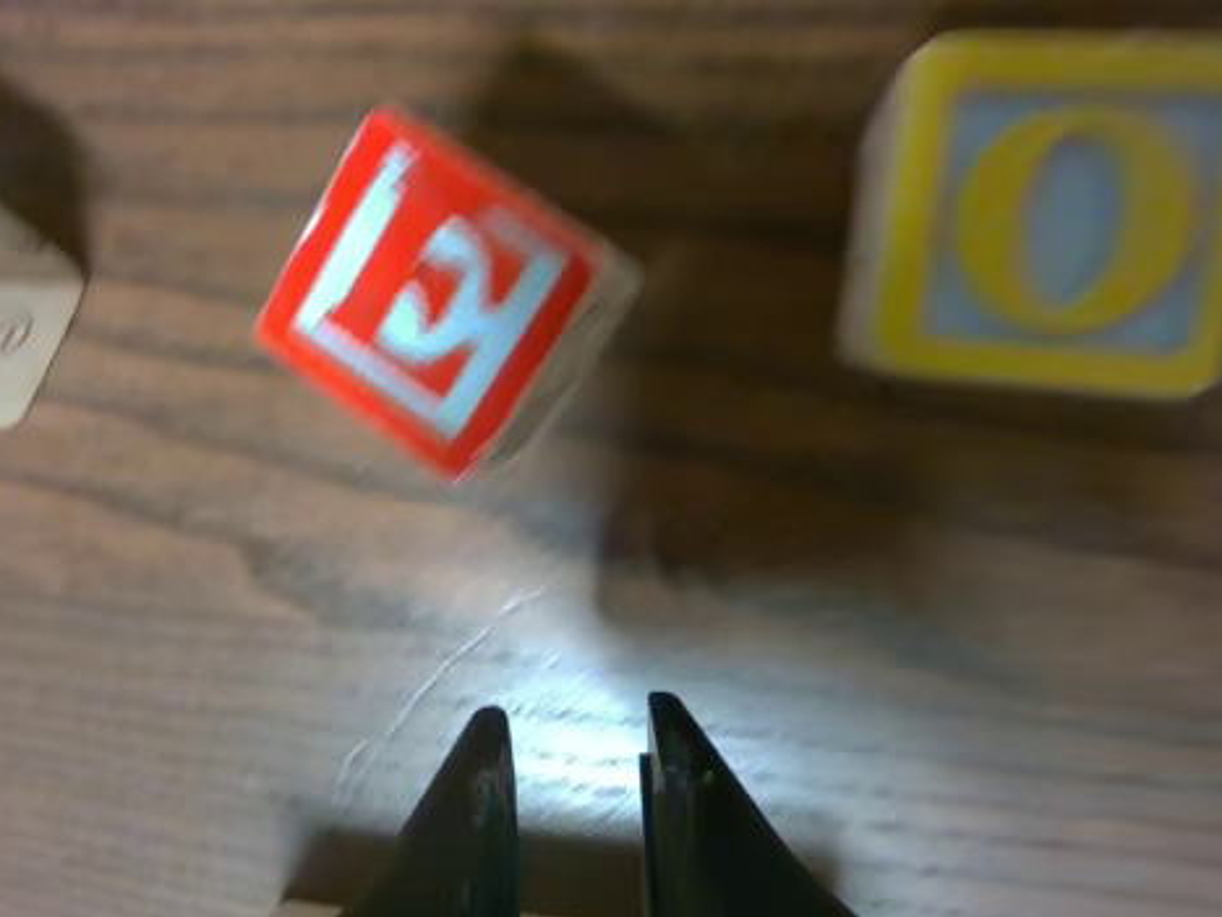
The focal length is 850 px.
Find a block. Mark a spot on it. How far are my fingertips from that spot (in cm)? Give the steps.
Where the fingertips would meet: at (550, 777), depth ≈ 9.5 cm
Block: at (453, 296), depth ≈ 8.8 cm
Forward = object depth - fingertip depth = 8.8 - 9.5 = -0.7 cm
Right of the fingertips ≈ -1.0 cm
Down from the fingertips ≈ -5.2 cm
Total distance = sqrt(forward^2 + right^2 + down^2) = sqrt((-0.7)^2 + (-1.0)^2 + (-5.2)^2) = 5.3 cm
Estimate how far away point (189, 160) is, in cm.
12.6
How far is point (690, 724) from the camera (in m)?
0.084
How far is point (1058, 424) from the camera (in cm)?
10.5
